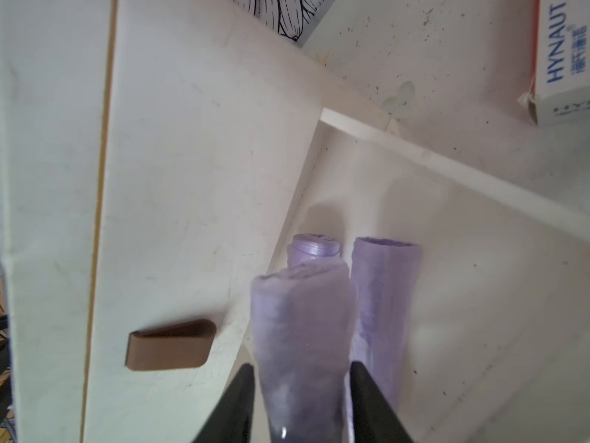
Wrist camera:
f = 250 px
Tell me how far into the scene the surface at x=135, y=21 sits, measured from the camera. No need to be exact. Spell it out. Answer: Seven centimetres
how far away is the surface at x=120, y=357 from the surface at x=201, y=209
No need to be exact. Spell it out. Answer: Eight centimetres
Is it more than 20 centimetres from the camera to the surface at x=336, y=99? Answer: No
Find the depth of the surface at x=155, y=250. No need to be exact. Spell it out. Answer: Ten centimetres
